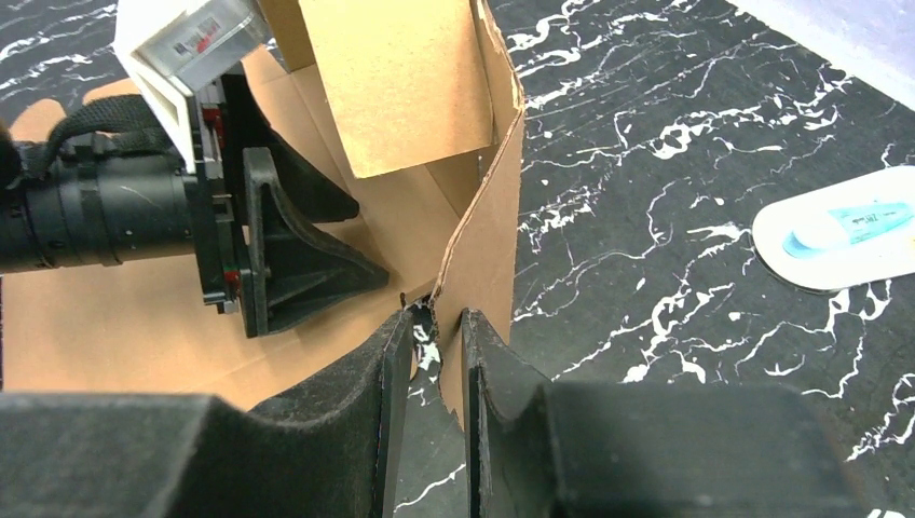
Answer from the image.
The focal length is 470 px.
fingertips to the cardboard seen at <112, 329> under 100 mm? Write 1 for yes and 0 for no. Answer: 0
